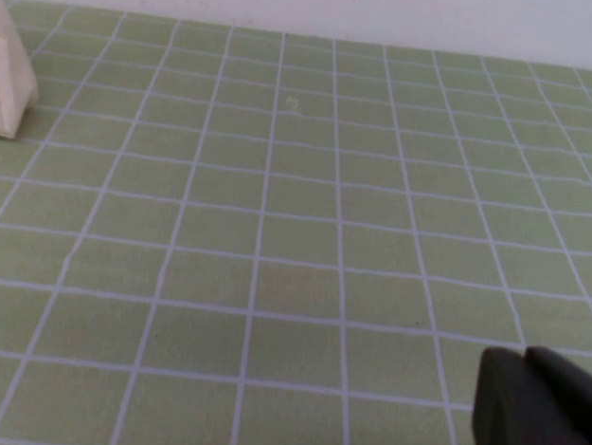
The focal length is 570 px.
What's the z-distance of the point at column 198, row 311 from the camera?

about 29.8 cm

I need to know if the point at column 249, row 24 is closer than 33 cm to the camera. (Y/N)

N

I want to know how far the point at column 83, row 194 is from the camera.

about 34.8 cm

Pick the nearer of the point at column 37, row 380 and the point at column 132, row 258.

the point at column 37, row 380

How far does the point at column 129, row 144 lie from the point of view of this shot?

about 39.1 cm

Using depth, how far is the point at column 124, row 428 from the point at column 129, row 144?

about 20.6 cm

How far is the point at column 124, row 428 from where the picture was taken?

about 24.6 cm

